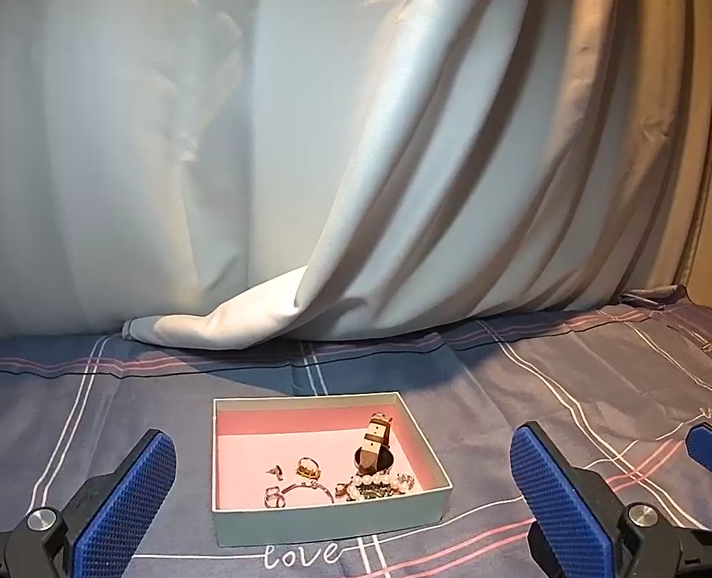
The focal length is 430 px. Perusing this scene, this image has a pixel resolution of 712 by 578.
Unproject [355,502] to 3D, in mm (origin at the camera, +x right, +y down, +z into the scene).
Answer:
(0, 168, 310)

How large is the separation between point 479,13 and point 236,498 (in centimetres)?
52.0

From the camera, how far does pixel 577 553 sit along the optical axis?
0.068 meters

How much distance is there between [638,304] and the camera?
83.7 cm

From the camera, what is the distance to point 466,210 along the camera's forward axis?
0.541 meters

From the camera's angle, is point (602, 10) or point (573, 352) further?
point (573, 352)

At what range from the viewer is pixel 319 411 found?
44.8 centimetres

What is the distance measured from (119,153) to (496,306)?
59.7cm

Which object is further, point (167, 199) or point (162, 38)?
point (167, 199)

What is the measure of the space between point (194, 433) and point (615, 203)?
2.511 feet

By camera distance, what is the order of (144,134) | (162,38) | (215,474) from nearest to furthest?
(215,474) < (162,38) < (144,134)

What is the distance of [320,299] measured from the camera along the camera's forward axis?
20.37 inches

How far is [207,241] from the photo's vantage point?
0.560 m

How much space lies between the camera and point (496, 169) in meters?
0.524

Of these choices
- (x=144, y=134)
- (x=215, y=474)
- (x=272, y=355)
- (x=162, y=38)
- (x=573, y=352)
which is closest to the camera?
(x=215, y=474)

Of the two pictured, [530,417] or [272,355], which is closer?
[530,417]

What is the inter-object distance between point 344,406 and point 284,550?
7.08 inches

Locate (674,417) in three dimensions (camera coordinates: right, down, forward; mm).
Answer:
(454, 175, 465)

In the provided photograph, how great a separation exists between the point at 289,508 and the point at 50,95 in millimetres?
462

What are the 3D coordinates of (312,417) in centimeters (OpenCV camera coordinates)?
(-4.7, 13.8, 44.9)

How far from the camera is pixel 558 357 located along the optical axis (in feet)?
2.060

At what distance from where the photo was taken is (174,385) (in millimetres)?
503

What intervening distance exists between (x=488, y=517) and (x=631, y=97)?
707 millimetres
